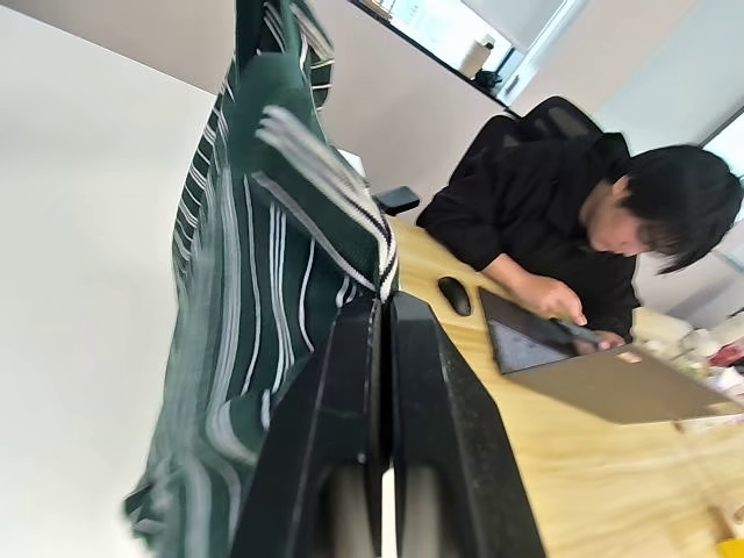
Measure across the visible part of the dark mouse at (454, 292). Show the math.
Real size: about 9.4 cm
Edge pixels: (444, 277), (469, 315)
Size in pixels = sqrt((469 - 444)^2 + (315 - 277)^2) = 45 px
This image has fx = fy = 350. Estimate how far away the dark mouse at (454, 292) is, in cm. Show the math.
Depth = focal length * real size / size in pixels = 350 * 9.4 / 45 = 73.1 cm
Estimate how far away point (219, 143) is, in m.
0.159
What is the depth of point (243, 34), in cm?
14.0
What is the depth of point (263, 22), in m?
0.136
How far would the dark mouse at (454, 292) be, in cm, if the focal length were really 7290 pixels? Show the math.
Depth = focal length * real size / size in pixels = 7290 * 9.4 / 45 = 1522.8 cm
